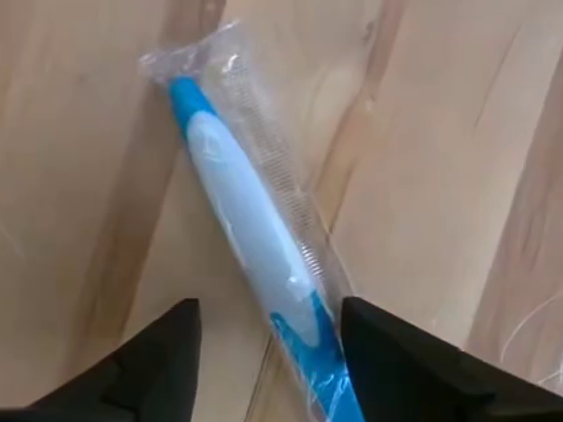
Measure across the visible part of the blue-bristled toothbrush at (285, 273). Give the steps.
Actual span ≈ 1.3 cm
Edge pixels: (254, 290), (305, 264)
Span in pixels = sqrt((305 - 254)^2 + (290 - 264)^2) = 57 px
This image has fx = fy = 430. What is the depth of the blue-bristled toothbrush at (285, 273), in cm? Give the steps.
Distance from the camera = focal length * actual span / span in pixels = 430 * 1.3 / 57 = 9.8 cm
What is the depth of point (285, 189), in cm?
10.5
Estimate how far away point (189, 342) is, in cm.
8.9
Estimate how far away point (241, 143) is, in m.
0.10
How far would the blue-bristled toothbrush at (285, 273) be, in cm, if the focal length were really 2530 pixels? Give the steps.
Distance from the camera = focal length * actual span / span in pixels = 2530 * 1.3 / 57 = 57.7 cm
